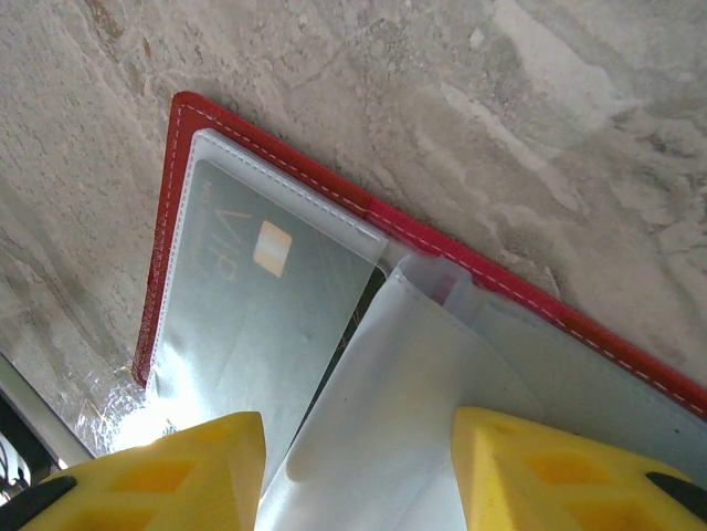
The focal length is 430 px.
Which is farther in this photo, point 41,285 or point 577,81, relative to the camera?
point 41,285

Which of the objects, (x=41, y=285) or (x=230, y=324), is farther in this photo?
(x=41, y=285)

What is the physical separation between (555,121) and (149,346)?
0.145m

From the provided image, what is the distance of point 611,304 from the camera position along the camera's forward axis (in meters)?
0.076

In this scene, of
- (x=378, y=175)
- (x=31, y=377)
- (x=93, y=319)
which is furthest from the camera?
(x=31, y=377)

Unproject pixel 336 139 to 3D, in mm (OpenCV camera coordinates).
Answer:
(-4, -28, 94)

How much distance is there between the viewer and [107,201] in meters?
0.143

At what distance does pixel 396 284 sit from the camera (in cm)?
8.7

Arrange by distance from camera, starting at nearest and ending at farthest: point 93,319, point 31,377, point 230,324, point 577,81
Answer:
1. point 577,81
2. point 230,324
3. point 93,319
4. point 31,377

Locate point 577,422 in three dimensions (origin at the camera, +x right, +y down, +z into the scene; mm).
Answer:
(43, 30, 84)

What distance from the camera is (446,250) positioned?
8.7 centimetres

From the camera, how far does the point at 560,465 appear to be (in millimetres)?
72

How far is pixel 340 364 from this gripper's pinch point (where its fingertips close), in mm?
15

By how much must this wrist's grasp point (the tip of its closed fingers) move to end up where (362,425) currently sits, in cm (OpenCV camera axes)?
(0.1, 0.1, 0.4)

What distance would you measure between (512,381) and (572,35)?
6.3 cm

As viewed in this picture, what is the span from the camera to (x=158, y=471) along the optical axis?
7.2cm

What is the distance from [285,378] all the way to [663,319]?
8.4 centimetres

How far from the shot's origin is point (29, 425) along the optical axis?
243 millimetres

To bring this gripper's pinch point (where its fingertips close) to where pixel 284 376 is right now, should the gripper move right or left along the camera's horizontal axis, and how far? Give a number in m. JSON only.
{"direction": "left", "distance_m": 0.020}

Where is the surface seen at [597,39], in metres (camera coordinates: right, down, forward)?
(0.038, -0.035, 0.067)

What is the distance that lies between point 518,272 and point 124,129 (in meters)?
0.119

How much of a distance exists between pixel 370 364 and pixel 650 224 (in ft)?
0.188

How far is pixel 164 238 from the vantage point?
0.430 ft

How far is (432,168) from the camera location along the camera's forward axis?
86 mm

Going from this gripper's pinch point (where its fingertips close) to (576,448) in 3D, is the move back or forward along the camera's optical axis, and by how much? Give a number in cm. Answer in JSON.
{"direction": "back", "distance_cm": 2.2}

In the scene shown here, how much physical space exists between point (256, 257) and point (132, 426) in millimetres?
124

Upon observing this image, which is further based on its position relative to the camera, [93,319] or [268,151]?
[93,319]
